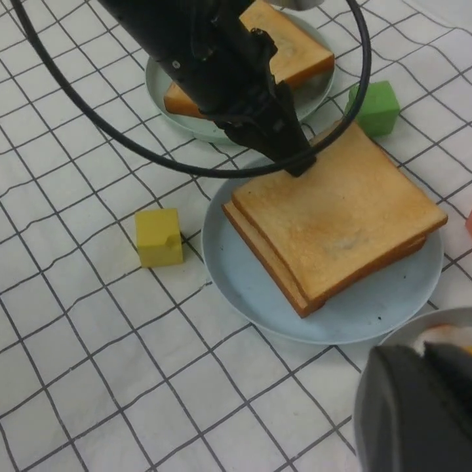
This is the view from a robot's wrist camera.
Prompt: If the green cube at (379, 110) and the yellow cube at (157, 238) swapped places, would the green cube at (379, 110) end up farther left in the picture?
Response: yes

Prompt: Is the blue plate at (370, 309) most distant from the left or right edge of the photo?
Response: left

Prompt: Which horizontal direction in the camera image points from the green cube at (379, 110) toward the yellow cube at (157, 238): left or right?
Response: left

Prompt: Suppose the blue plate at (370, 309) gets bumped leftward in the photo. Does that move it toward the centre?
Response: yes

